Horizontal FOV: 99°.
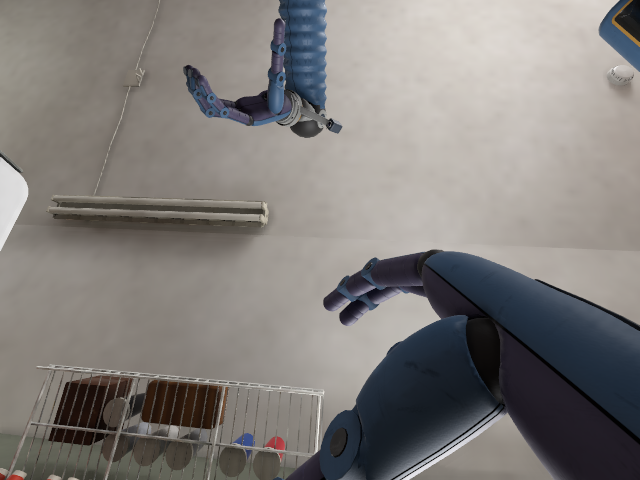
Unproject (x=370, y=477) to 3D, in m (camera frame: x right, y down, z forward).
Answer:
(0.015, 0.070, 0.081)

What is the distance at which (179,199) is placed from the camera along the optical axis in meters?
1.341

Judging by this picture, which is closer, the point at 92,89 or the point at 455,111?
the point at 455,111

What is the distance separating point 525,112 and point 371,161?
0.856 metres

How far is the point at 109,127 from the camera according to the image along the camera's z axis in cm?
162.2

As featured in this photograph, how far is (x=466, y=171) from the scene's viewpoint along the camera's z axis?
4.509ft

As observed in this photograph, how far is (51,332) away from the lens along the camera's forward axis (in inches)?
44.06

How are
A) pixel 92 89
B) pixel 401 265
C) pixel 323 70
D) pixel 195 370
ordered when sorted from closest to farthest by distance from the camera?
1. pixel 401 265
2. pixel 323 70
3. pixel 195 370
4. pixel 92 89

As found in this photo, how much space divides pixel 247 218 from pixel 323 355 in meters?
0.684

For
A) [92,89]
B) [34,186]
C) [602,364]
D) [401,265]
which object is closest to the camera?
[602,364]

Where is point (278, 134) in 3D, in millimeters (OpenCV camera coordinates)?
(-229, -582, 1522)

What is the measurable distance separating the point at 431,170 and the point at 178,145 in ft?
4.516

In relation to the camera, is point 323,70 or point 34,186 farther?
point 34,186

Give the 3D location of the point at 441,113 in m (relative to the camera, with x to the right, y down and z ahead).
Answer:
(0.655, -0.682, 1.487)

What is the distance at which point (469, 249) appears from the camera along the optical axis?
1249 millimetres

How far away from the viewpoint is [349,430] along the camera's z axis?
91 mm

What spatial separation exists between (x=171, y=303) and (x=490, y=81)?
197.7 cm

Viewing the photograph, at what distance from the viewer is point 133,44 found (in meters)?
1.818

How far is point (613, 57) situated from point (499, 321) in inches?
92.92

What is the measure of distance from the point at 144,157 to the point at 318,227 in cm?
107.0

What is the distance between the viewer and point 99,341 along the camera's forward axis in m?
1.089

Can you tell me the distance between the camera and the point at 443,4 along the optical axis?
67.92 inches

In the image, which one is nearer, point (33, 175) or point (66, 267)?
point (66, 267)
